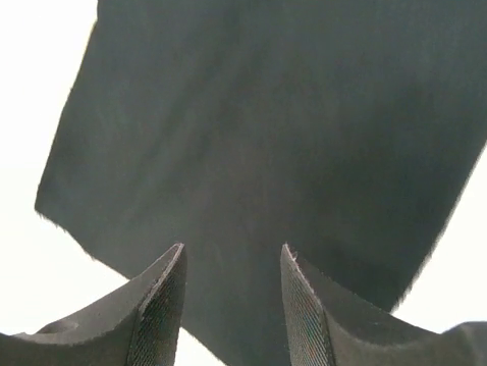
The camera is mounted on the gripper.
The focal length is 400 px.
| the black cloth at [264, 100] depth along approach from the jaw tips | 114 millimetres. |
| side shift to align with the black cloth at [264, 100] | 17 millimetres right. |
